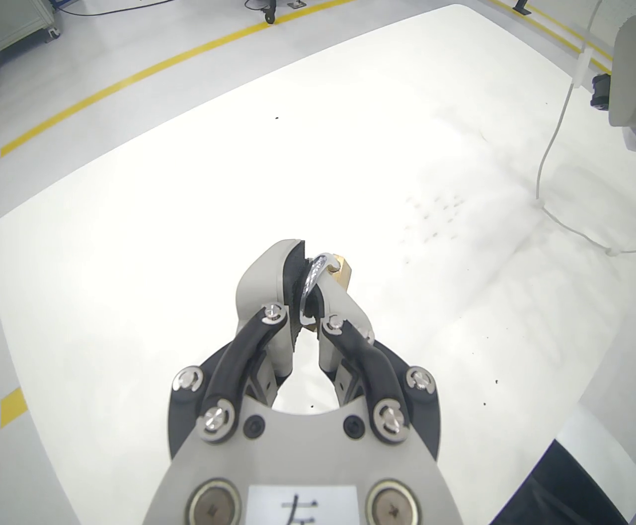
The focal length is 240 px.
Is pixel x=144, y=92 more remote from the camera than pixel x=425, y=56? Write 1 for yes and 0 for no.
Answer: 1
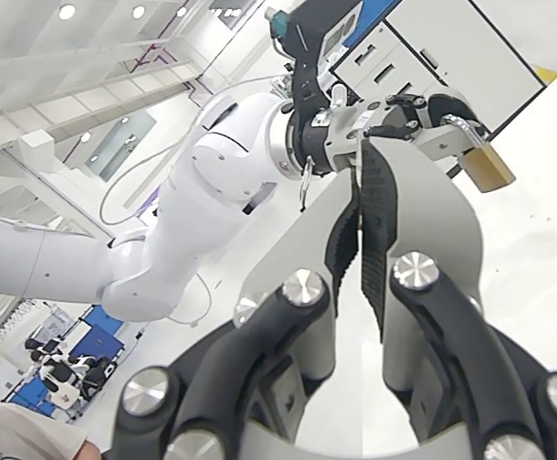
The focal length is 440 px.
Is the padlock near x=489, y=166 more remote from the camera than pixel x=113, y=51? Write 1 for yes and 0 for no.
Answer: 0
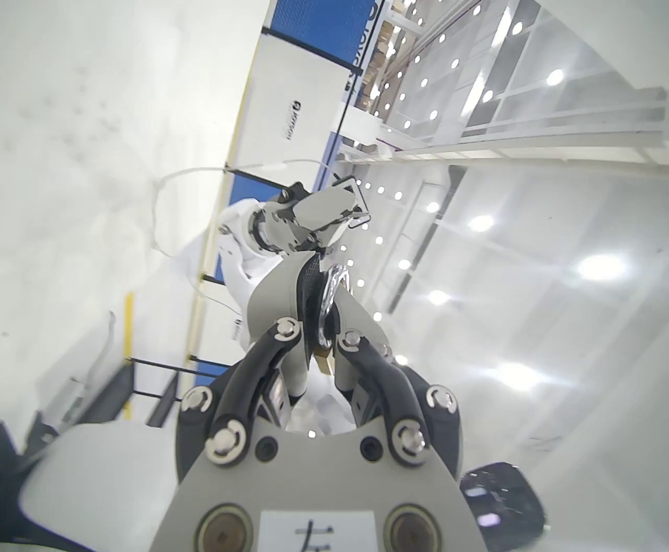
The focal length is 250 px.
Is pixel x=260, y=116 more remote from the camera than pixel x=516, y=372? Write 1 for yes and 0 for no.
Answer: 0
